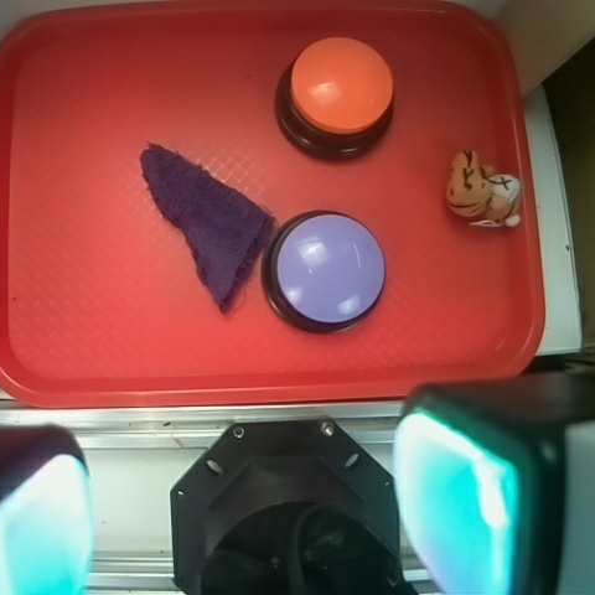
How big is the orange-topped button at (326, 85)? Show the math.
Physical size ≈ 6.9 cm
Opposite edges: (290, 85), (392, 85)
Size in the image = 392 - 290 = 102 px
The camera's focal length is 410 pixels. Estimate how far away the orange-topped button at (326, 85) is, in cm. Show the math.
Depth = focal length · physical size / size in the image = 410 · 6.9 / 102 = 27.7 cm
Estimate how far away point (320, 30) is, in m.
0.310
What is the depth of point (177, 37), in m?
0.311
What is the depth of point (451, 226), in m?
0.300
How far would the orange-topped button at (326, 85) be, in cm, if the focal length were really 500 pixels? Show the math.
Depth = focal length · physical size / size in the image = 500 · 6.9 / 102 = 33.8 cm
